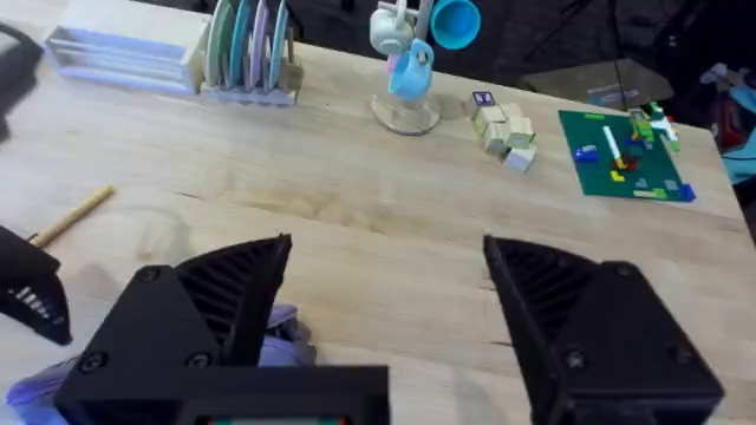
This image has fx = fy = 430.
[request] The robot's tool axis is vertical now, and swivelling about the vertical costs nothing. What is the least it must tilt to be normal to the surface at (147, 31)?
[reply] 3°
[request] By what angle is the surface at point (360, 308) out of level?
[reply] 0°
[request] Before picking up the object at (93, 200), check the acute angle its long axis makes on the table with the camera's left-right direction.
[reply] 59°
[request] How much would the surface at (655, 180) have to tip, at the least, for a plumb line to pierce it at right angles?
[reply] 1°
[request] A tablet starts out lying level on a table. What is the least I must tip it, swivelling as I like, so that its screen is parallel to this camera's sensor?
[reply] 33°
